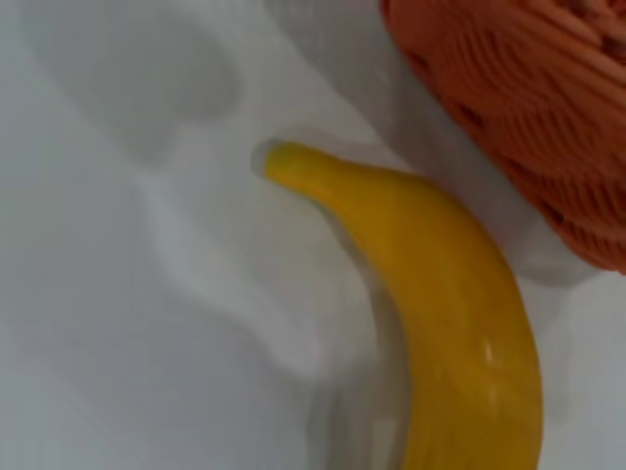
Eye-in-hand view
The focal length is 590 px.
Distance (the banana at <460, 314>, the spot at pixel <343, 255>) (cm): 4
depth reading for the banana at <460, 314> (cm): 17
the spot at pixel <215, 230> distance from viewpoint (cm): 19
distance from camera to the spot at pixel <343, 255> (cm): 20
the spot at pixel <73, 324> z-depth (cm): 18
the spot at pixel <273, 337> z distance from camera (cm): 19
